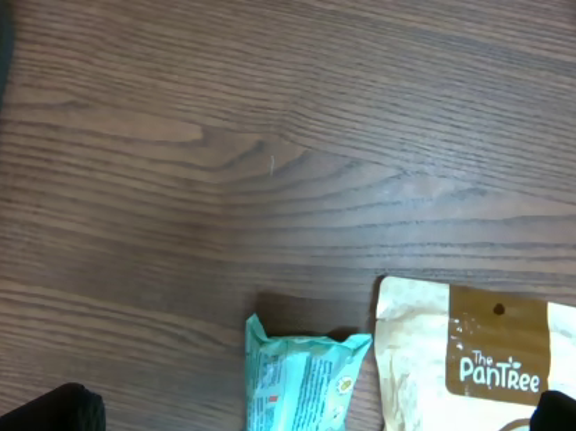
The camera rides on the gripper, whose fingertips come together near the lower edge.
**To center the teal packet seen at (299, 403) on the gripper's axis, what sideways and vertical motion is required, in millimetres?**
8 to the left; 130 down

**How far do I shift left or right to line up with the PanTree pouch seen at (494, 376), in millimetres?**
110 to the right

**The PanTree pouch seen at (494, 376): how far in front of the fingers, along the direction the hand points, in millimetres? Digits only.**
141

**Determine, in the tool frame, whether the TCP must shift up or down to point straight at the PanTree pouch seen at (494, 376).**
down

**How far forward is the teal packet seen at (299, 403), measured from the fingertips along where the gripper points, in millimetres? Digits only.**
133

